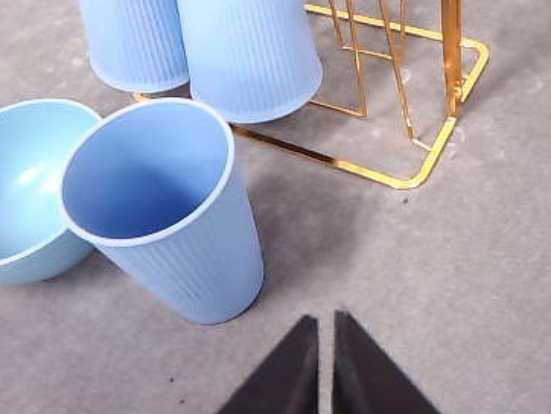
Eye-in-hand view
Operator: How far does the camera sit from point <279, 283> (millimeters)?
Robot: 387
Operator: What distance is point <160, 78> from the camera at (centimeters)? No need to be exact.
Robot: 44
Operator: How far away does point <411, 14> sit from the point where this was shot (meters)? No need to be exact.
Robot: 0.49
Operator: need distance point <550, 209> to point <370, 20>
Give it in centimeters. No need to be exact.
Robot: 20
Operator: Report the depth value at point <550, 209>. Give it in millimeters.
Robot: 371
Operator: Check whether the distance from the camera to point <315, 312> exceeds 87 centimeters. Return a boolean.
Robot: false
